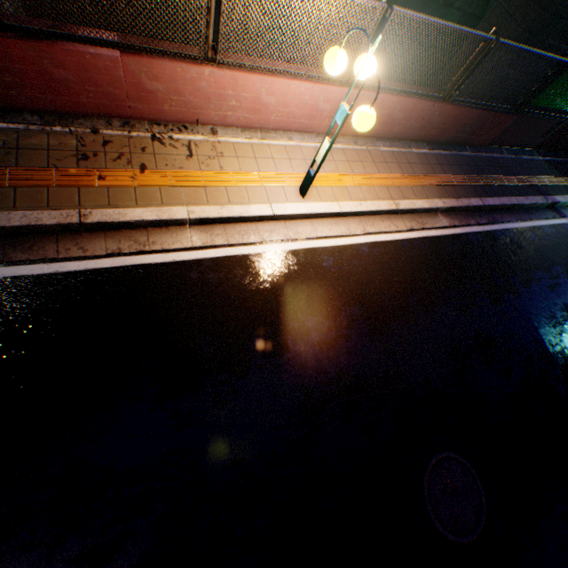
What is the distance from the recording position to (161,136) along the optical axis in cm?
478

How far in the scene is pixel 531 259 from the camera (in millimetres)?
6957

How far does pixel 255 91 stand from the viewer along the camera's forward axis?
4.82 m

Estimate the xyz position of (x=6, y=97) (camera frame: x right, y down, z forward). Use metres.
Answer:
(-3.83, -2.58, 3.92)

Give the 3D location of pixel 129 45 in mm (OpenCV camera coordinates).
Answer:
(-2051, -3156, 3762)

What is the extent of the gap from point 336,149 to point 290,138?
106 centimetres

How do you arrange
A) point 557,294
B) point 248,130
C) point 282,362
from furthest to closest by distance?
point 557,294
point 248,130
point 282,362

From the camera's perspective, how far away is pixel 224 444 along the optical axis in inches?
134

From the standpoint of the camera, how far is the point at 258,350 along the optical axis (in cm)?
400

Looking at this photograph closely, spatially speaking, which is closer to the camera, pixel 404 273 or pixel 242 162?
pixel 242 162

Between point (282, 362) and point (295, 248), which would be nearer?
point (282, 362)

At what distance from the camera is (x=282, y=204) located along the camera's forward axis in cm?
497

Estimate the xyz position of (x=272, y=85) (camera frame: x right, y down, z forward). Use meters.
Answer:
(-0.19, -3.35, 4.80)

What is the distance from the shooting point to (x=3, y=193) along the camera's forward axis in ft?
11.9

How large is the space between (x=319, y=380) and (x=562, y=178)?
10.7 meters

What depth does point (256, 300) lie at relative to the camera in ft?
14.1

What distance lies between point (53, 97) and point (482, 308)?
8.13 meters

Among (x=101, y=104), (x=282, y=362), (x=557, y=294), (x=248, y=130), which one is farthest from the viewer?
(x=557, y=294)

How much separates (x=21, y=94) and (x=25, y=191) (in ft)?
4.78

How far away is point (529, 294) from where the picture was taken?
6371 mm

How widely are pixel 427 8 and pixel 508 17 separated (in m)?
13.7

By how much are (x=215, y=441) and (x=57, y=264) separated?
9.90ft
